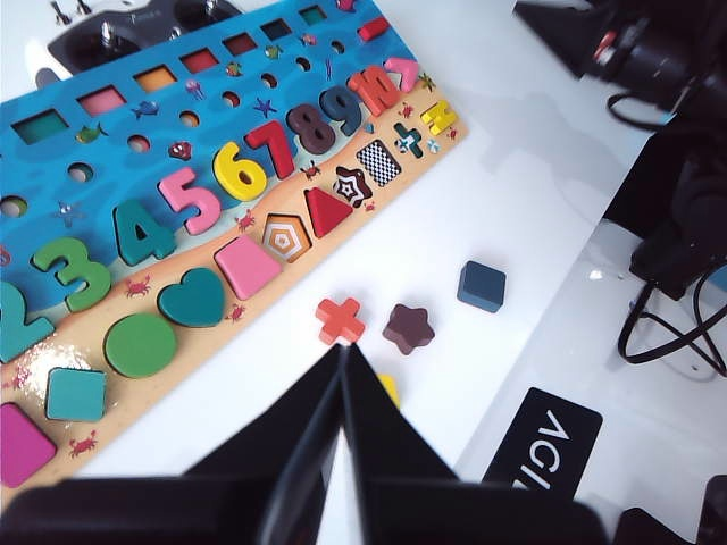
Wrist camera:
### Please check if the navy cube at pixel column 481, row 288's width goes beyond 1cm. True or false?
True.

